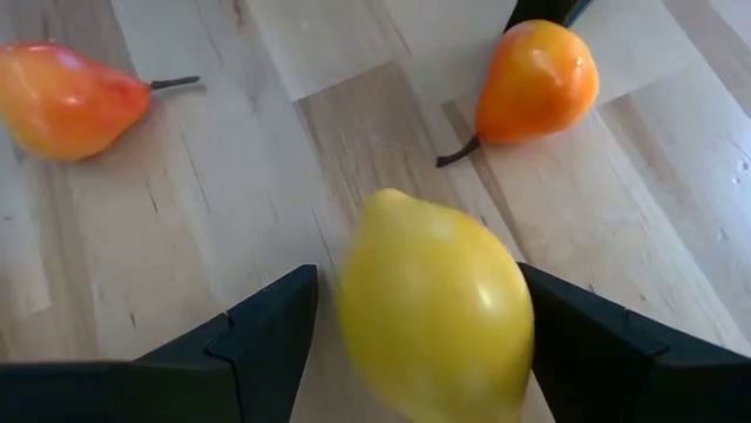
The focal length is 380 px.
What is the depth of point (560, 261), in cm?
11.4
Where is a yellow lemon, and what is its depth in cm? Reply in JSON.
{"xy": [434, 299], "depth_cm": 7.7}
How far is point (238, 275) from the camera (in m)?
0.11
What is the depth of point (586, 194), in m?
0.12
